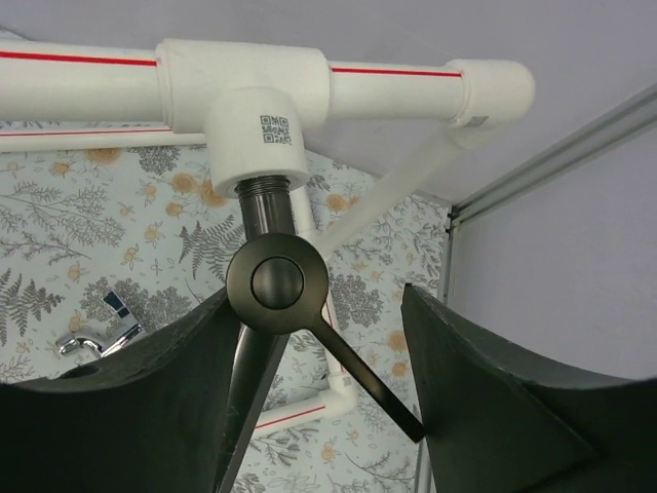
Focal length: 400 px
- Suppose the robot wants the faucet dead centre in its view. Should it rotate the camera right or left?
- Left
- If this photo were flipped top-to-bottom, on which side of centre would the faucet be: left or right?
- Left
